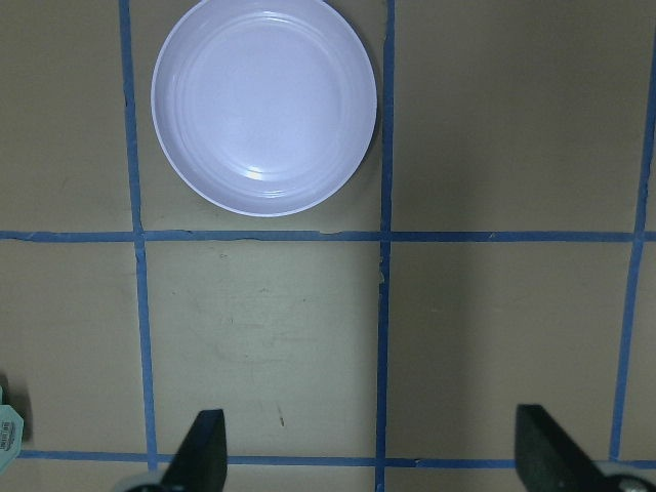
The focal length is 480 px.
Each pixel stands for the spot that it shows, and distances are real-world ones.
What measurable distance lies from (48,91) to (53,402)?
317 millimetres

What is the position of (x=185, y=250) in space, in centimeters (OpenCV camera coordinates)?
(-14.5, 0.3, 47.2)

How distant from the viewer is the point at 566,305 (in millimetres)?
469

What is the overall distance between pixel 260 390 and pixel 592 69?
444mm

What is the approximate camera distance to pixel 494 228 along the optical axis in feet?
1.505

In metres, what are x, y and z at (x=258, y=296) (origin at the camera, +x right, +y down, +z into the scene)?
(-0.072, 0.049, 0.477)

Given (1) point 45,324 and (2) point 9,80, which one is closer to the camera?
(2) point 9,80

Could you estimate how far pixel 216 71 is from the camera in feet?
1.432

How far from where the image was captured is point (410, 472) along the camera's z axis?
0.502 m

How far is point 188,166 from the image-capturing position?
44.1 centimetres

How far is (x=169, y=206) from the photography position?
465mm

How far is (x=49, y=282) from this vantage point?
18.95 inches

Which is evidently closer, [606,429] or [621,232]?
[621,232]

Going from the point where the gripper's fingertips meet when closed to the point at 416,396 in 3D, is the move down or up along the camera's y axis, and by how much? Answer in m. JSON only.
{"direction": "down", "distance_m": 0.095}

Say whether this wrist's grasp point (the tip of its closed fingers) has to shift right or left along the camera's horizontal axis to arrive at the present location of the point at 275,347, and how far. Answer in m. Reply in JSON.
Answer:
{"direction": "left", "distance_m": 0.069}

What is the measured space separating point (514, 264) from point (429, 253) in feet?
0.271

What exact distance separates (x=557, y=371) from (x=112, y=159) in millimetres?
488

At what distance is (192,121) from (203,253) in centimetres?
12.7

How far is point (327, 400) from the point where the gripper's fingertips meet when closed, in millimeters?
348

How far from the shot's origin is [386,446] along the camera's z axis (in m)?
0.499

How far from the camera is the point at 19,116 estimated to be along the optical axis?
17.91 inches

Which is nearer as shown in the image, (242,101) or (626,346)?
(242,101)

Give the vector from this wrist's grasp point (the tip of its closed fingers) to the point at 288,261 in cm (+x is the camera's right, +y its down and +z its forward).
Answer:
(-5.4, -4.4, 31.0)

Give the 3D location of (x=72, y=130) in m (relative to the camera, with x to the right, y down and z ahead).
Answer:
(-0.248, -0.113, 0.456)

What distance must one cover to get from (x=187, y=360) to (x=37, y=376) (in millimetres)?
162
